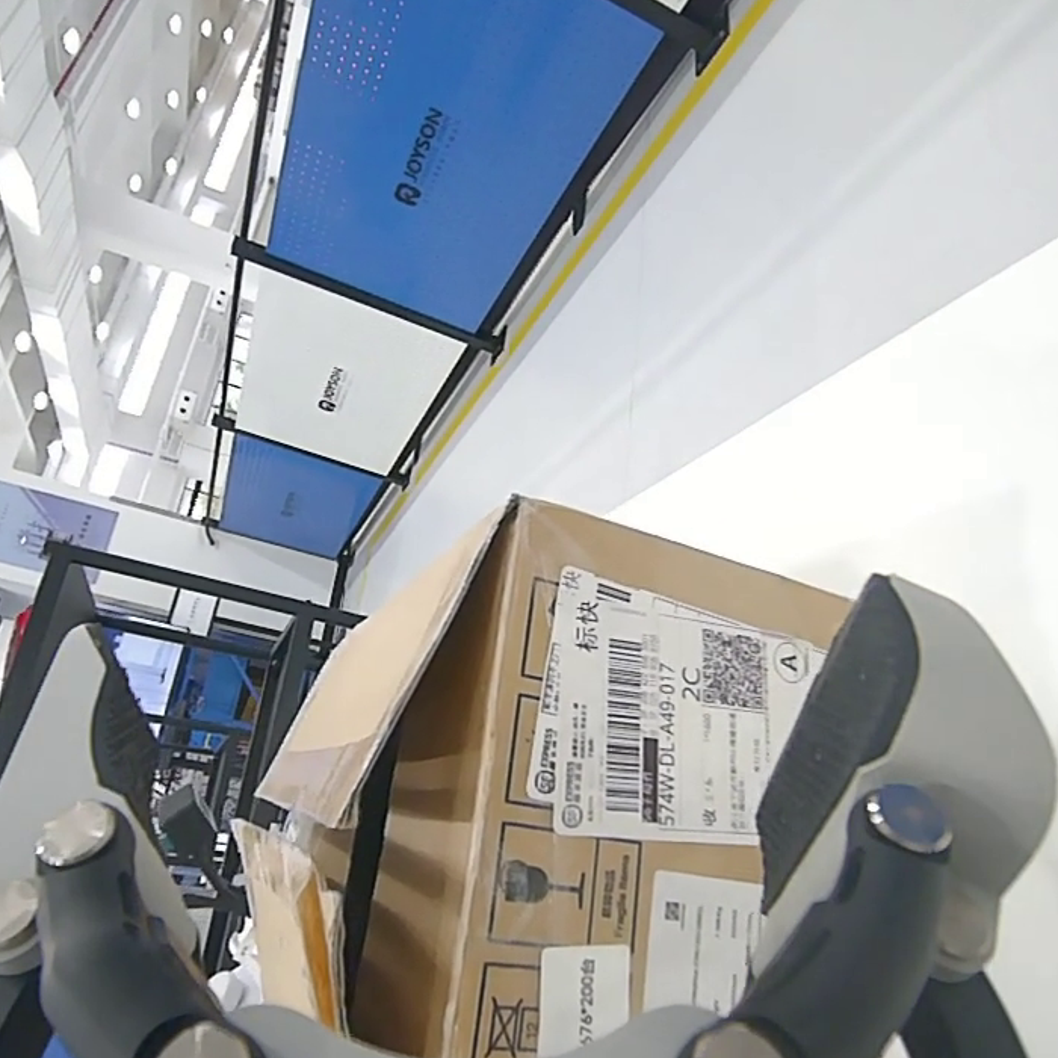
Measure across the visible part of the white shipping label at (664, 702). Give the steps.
Physical size ≈ 7.7 cm
Endpoints: (622, 838), (693, 610)
Size in the image = √((693 − 622)² + (838 − 610)²) = 239 px
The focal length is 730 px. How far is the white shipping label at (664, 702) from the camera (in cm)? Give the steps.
Distance from the camera = focal length × physical size ÷ size in the image = 730 × 7.7 ÷ 239 = 23.5 cm
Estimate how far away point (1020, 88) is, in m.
0.967
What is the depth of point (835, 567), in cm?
32.2
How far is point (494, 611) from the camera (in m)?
0.230
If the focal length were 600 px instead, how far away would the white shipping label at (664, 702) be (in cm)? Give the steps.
Distance from the camera = focal length × physical size ÷ size in the image = 600 × 7.7 ÷ 239 = 19.3 cm
